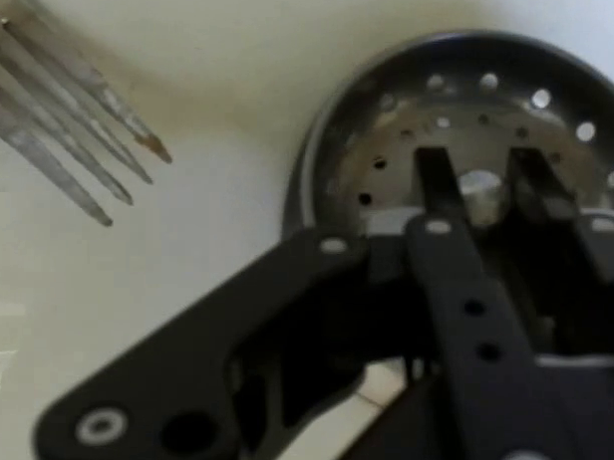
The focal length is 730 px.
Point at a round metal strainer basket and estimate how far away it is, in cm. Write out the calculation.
Position in the image: (471, 92)
Edges: (479, 229), (485, 31)
Size in the image = √((485 − 479)² + (229 − 31)²) = 198 px
Real size ≈ 5.0 cm
Depth = focal length × real size / size in the image = 730 × 5.0 / 198 = 18.4 cm
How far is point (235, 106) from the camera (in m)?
0.19
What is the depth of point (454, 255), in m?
0.12
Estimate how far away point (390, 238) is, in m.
0.13
